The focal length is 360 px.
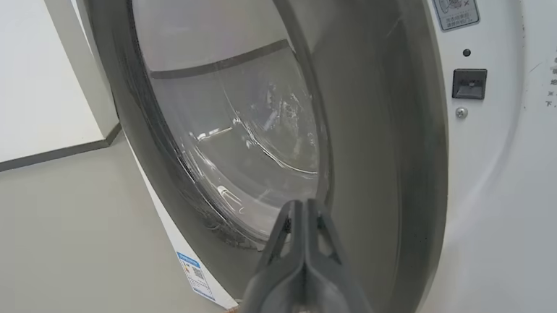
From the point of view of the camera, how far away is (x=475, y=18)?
0.230m

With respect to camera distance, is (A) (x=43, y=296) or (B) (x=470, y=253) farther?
(A) (x=43, y=296)

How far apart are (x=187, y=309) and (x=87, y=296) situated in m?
0.258

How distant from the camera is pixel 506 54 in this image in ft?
0.747

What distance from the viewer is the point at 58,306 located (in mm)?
788

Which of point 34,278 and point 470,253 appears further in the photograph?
point 34,278

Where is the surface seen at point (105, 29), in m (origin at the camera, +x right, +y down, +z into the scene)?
(-0.203, -0.149, 0.418)

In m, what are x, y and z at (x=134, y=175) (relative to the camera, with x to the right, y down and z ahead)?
(-0.511, 0.067, 1.272)

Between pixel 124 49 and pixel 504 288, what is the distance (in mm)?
464

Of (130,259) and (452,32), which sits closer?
(452,32)

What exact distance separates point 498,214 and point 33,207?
1378 millimetres

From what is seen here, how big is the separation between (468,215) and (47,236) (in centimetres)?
113.1

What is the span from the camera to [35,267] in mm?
925

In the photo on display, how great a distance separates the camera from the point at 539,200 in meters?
0.241

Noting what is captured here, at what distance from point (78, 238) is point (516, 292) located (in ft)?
3.411

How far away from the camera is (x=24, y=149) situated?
4.546ft

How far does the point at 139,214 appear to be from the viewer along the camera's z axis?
3.444 ft

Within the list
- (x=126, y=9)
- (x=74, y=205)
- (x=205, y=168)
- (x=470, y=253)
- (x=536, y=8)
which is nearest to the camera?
(x=536, y=8)

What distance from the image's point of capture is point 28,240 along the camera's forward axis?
104.0 centimetres

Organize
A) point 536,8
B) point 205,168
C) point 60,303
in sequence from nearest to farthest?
1. point 536,8
2. point 205,168
3. point 60,303

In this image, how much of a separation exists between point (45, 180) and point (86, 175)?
172 millimetres

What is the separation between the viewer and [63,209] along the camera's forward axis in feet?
3.815

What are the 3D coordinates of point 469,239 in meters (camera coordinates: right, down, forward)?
(0.160, 0.070, 0.292)
